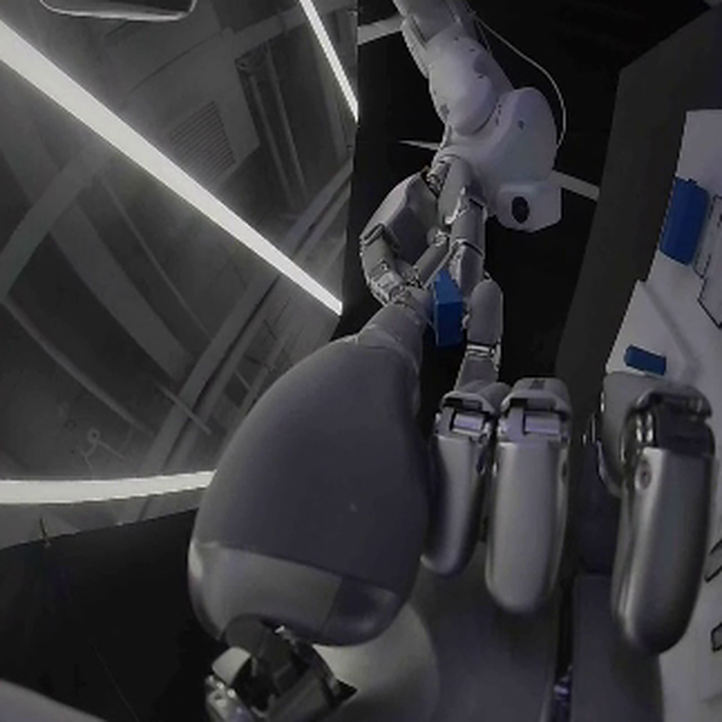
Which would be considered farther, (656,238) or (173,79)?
(173,79)

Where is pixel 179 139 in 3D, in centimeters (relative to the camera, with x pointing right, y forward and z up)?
(-130.4, 172.2, 121.0)

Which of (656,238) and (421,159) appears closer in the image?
(656,238)

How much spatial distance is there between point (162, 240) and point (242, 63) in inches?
49.35

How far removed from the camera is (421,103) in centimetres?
113.0

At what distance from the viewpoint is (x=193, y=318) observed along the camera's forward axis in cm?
231.9

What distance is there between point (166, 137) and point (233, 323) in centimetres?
119.1

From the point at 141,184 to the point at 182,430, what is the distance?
5.130ft

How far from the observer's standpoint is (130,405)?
2.14 m

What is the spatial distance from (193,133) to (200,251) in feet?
2.43

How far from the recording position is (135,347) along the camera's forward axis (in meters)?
2.09

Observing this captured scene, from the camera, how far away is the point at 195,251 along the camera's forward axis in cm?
220.3

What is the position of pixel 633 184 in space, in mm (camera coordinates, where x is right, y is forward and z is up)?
(418, 315, 223)

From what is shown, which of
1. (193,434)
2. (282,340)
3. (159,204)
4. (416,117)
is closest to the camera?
(416,117)

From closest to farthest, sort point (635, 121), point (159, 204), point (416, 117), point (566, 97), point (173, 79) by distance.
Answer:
point (635, 121)
point (566, 97)
point (416, 117)
point (173, 79)
point (159, 204)

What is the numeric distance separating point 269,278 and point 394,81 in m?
1.56

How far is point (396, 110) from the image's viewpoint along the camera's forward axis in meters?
1.20

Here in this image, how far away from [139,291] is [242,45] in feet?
5.54

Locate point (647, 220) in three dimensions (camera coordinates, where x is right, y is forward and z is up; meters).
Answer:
(0.374, 0.267, 0.151)

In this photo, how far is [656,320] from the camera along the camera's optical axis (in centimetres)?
19.7

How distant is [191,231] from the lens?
84.60 inches

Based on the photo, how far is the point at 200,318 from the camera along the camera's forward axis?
231.5 centimetres

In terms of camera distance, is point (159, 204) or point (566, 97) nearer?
point (566, 97)
